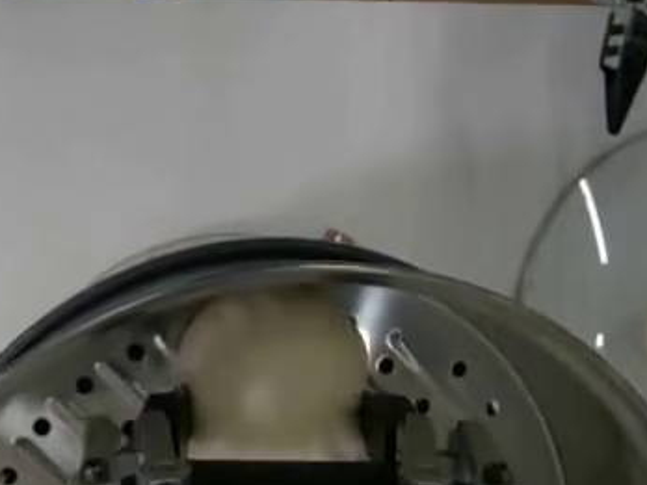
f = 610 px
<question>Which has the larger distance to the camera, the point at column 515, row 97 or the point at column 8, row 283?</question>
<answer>the point at column 515, row 97</answer>
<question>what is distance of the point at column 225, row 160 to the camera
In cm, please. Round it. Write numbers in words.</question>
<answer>thirty-eight centimetres</answer>
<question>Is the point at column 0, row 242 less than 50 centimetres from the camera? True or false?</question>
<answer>true</answer>
